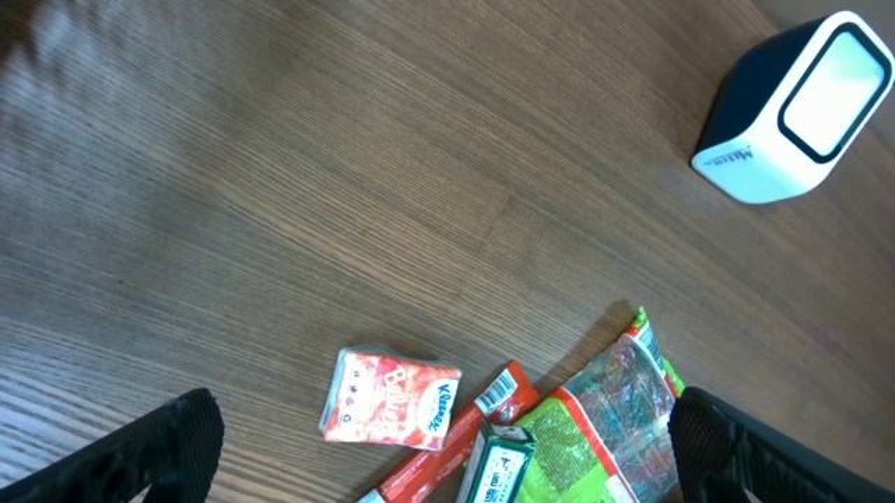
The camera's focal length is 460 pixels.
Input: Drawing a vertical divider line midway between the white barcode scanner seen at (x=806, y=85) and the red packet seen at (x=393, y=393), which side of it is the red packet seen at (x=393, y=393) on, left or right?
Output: left
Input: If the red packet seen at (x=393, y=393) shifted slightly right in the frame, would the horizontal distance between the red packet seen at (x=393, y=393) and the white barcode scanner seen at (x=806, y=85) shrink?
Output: yes
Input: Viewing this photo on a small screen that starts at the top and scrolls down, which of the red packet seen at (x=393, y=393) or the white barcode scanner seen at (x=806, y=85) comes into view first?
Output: the white barcode scanner
